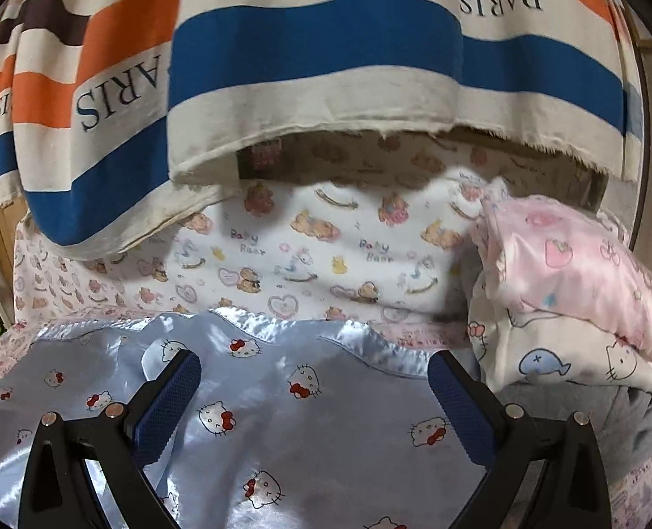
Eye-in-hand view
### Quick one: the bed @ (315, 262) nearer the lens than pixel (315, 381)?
no

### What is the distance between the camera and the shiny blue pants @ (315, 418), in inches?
7.2in

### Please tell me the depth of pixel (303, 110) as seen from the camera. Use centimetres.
17.8cm

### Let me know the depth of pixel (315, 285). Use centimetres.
29.4cm

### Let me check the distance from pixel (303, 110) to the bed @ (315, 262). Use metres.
0.151m

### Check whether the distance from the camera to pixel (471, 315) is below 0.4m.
yes

